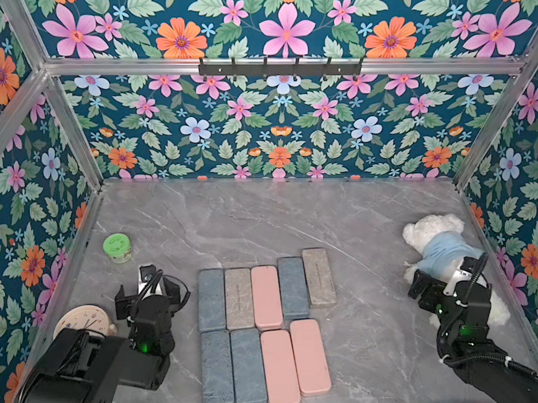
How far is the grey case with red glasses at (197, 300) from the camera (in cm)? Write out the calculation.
Physical size ≈ 13.7 cm
Endpoints: (197, 273), (197, 327)
Apparent size = 327 − 273 = 54 px
Focal length ≈ 380 px
Depth = focal length × physical size ÷ apparent size = 380 × 13.7 ÷ 54 = 96.4 cm
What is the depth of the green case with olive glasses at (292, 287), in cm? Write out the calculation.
Physical size ≈ 16.5 cm
Endpoints: (288, 256), (297, 318)
Apparent size = √((297 − 288)² + (318 − 256)²) = 63 px
Depth = focal length × physical size ÷ apparent size = 380 × 16.5 ÷ 63 = 99.5 cm
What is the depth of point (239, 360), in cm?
84.0
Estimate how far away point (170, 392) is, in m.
0.828
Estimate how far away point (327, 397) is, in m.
0.819
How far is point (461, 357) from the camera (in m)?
0.651
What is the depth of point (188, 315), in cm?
94.4
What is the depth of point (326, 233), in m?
1.095
